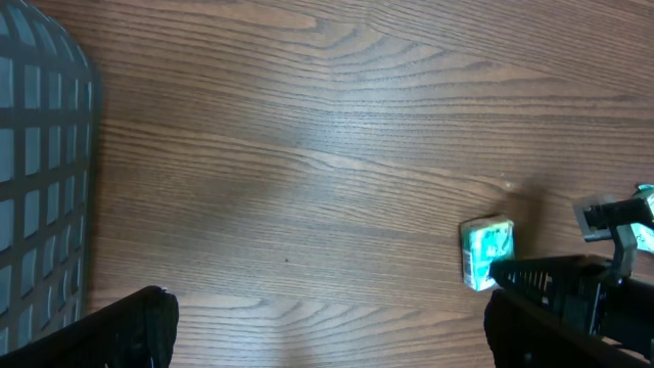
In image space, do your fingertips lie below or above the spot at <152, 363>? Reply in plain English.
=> The fingertips appear above the spot at <152, 363> in the 2D image.
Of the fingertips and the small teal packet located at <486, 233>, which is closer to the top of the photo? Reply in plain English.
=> The small teal packet located at <486, 233> is closer to the top edge than the fingertips.
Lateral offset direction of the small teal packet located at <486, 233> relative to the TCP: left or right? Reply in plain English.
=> To bring the tool in line with the small teal packet located at <486, 233>, nudge it right.
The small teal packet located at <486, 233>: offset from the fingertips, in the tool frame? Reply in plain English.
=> In the end effector's own frame, reaching the small teal packet located at <486, 233> takes a move of 16.8 cm right, 12.8 cm down and 22.2 cm forward.
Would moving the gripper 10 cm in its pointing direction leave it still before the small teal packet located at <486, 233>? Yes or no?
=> yes
